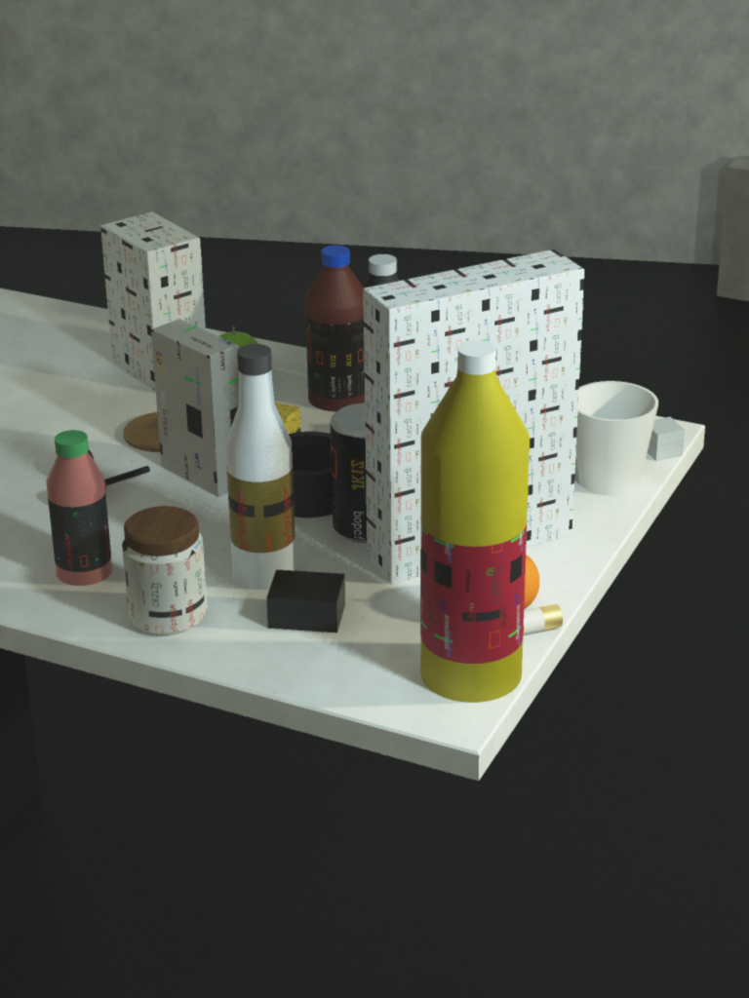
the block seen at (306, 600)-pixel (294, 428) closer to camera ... block seen at (306, 600)
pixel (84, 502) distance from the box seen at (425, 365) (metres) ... 0.34
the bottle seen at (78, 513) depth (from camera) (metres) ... 1.77
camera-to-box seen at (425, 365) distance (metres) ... 1.71
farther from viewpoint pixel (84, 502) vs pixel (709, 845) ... pixel (709, 845)
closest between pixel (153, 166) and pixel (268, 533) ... pixel (268, 533)
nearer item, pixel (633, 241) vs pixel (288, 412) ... pixel (288, 412)
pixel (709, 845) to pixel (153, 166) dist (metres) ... 2.50
